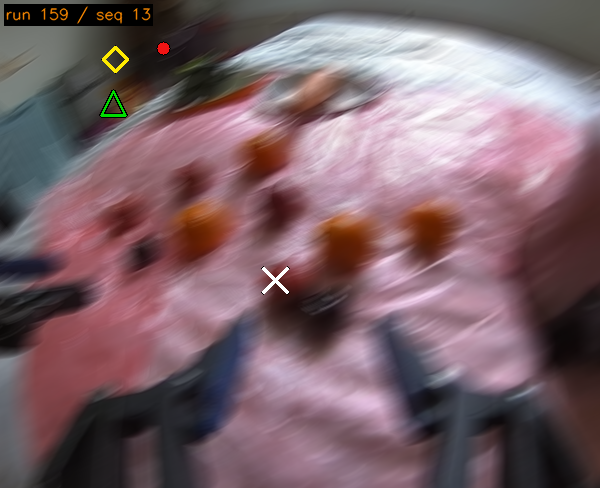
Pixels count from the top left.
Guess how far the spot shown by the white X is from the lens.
17.8 centimetres
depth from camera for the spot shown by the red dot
136.9 centimetres
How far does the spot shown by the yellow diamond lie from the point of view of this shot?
121.4 centimetres
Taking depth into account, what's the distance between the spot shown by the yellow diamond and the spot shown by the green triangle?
33.4 centimetres
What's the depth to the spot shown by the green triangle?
124.4 centimetres
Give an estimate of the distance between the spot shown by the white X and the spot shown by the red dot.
194.8 centimetres
